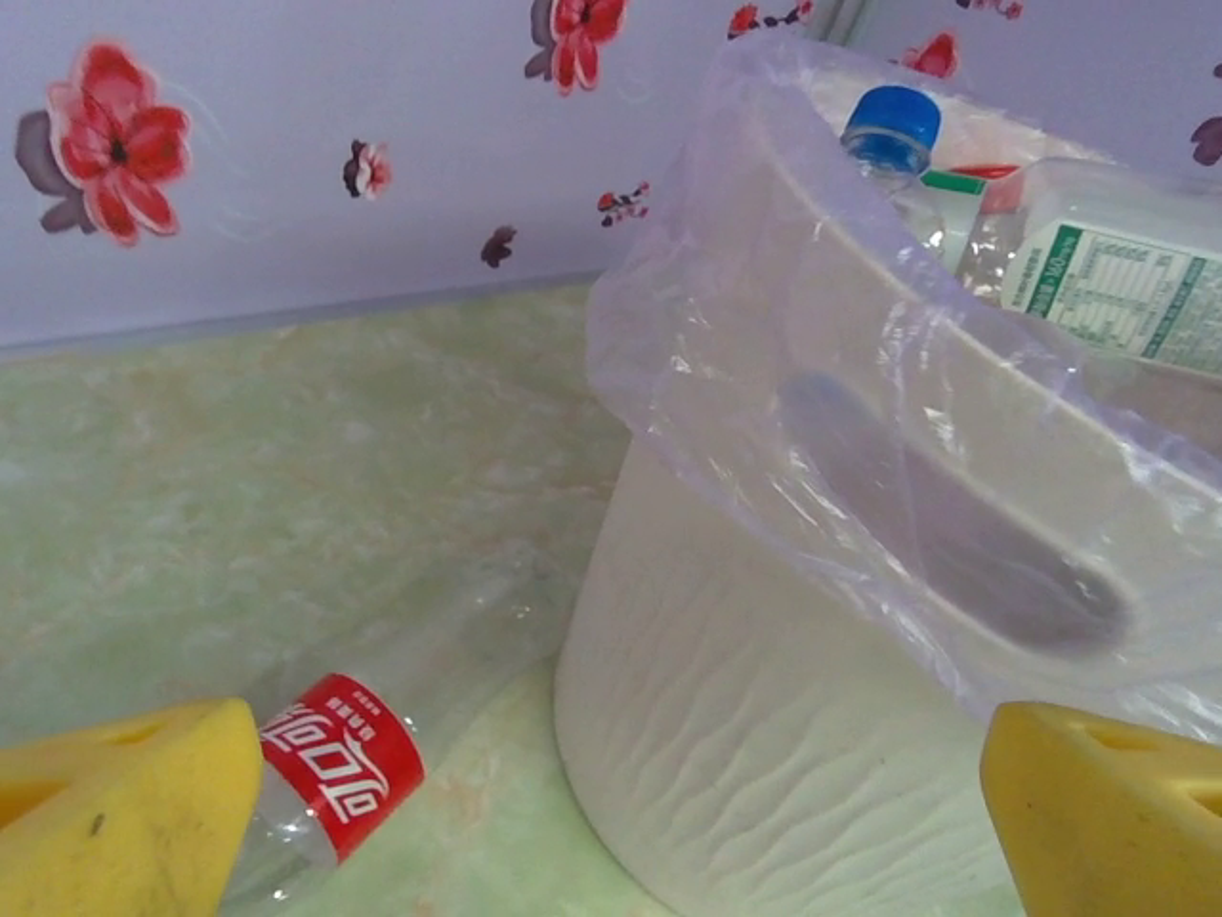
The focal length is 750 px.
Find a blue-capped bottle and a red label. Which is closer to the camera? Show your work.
Blue-capped bottle: at (892, 128), depth ≈ 25.2 cm
Red label: at (340, 746), depth ≈ 28.2 cm
Comparison: 25.2 < 28.2
Closer to the camera: blue-capped bottle
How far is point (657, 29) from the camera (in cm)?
60.9
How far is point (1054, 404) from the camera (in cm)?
14.0
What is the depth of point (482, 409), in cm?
53.8
